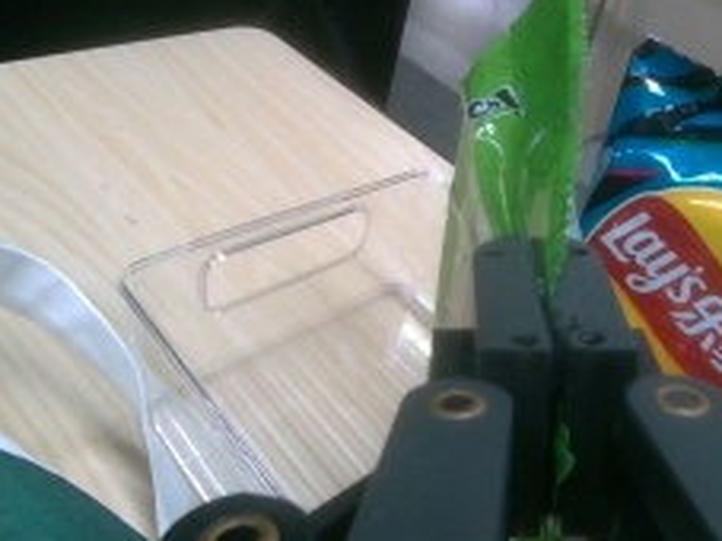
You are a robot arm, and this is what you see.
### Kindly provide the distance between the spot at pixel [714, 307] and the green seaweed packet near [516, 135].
7.9 cm

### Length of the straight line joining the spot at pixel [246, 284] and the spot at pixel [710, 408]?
31.8 cm

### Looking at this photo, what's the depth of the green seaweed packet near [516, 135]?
11.9 cm

